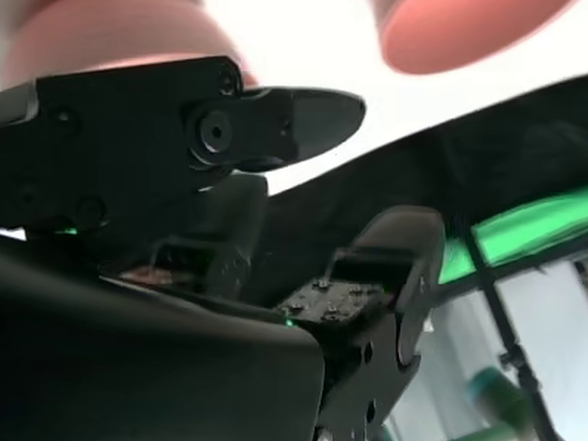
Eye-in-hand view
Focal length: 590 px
Taking depth into account, the point at (522, 287) and the point at (531, 246) are 34.0 inches apart.
The point at (531, 246) sits deeper in the scene than the point at (407, 15), by 31.4 inches.
Checking the point at (458, 14) against the point at (423, 108), the one with less depth is the point at (458, 14).
The real-world distance between the point at (272, 244) and the point at (458, 14) is approximately 25.9 inches.
Along the camera's viewing axis, the point at (466, 130) is 32.5 inches out.
distance from the point at (423, 108) to the point at (466, 130) is roughly 12.8 inches
The scene depth at the point at (522, 287) is 74.2 inches.
From the lens, the point at (272, 244) is about 36.8 inches away.
